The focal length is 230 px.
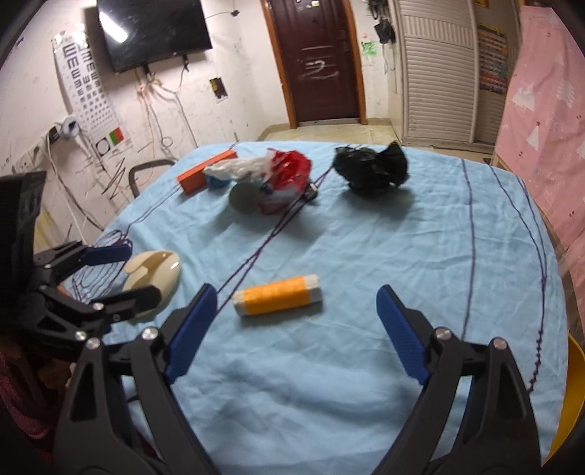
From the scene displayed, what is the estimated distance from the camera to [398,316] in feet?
0.28

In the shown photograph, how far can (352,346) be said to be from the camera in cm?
11.7

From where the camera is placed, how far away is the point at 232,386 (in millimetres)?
107

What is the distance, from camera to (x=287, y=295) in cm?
13.8

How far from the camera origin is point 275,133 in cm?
251.0

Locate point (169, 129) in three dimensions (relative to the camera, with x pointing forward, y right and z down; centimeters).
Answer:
(108.6, -75.6, -60.1)

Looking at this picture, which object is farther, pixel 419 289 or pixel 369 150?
pixel 369 150

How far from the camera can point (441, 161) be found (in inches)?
9.04

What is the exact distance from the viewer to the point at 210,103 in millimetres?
1449

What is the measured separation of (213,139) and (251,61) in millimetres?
1258

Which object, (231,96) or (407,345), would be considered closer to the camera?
(407,345)

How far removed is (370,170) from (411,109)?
191.5 cm

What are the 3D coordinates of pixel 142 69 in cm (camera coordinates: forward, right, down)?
(76.6, -84.2, -88.0)

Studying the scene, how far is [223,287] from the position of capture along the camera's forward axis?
16.5 centimetres

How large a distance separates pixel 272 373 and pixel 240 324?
42 millimetres

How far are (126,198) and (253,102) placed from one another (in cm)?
184.9

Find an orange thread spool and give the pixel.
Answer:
(278, 294)

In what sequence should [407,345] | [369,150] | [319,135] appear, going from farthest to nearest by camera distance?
[319,135] > [369,150] > [407,345]
